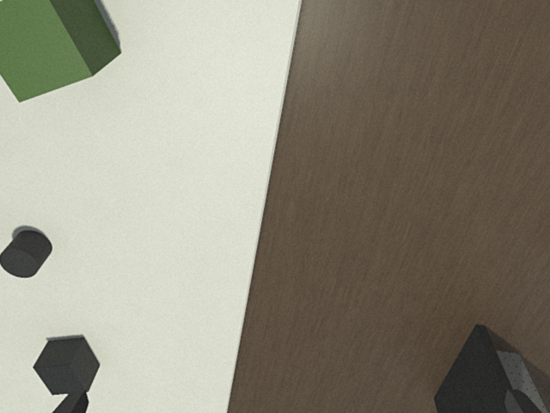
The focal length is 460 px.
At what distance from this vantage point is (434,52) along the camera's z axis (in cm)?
114.1

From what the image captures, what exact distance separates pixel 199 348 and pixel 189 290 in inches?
3.43

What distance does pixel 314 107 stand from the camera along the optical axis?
1.236 metres

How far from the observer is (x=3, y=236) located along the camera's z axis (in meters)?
0.449

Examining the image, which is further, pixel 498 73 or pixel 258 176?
pixel 498 73

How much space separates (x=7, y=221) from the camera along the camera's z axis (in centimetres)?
43.9

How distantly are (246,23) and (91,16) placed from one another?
0.344 ft

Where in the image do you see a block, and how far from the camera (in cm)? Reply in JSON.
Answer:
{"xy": [43, 42], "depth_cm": 29.2}

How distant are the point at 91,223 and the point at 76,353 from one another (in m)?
0.160

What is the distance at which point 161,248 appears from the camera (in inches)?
17.64

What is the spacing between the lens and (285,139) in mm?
1291

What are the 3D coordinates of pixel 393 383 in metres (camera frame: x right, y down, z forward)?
(0.478, 0.713, 1.847)

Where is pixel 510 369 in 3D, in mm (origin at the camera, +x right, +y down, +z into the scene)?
(856, 593, 1644)

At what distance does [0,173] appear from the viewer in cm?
41.1

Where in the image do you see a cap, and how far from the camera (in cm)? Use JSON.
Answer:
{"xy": [26, 254], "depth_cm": 42.2}

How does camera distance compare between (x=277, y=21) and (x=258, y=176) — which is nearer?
(x=277, y=21)

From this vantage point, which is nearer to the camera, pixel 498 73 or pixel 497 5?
pixel 497 5

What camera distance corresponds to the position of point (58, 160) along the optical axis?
15.80 inches

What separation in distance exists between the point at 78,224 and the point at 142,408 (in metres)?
0.281
